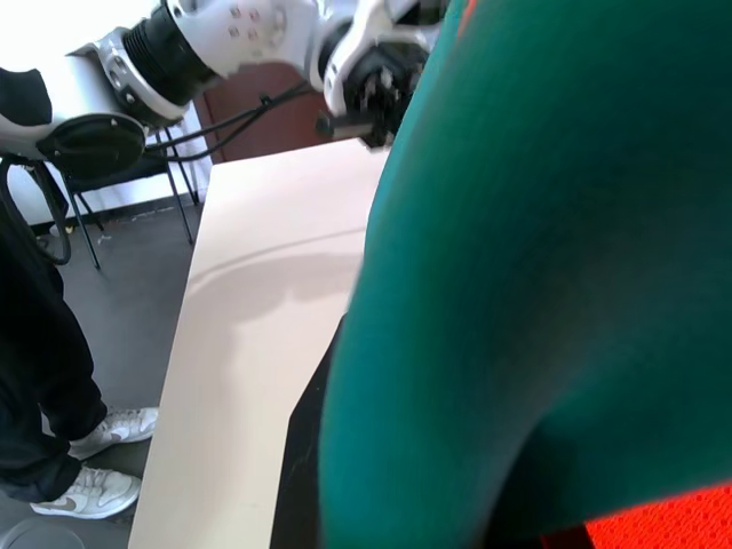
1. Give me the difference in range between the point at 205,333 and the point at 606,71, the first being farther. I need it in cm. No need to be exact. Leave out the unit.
30
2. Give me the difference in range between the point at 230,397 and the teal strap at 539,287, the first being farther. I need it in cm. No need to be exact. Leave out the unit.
23
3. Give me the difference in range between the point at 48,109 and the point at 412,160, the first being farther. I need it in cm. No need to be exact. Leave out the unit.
24
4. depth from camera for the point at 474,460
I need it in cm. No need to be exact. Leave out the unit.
7
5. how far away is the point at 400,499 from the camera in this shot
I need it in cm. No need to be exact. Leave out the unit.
7
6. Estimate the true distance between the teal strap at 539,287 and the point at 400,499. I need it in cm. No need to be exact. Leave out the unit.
4
